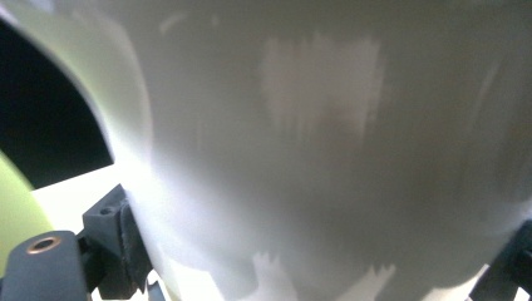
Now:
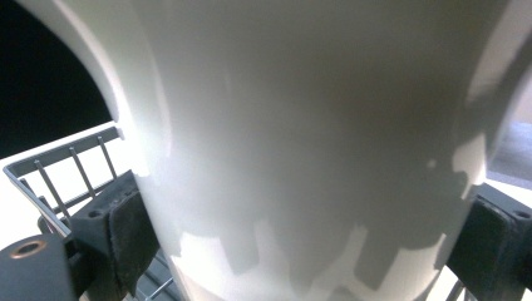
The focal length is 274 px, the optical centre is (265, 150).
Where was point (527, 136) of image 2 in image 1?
out of view
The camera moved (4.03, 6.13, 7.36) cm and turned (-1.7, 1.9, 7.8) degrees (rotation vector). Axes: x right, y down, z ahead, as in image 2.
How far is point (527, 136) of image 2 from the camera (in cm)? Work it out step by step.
Same point in image 1: out of view, so can't triangulate
Depth ≈ 176.1 cm
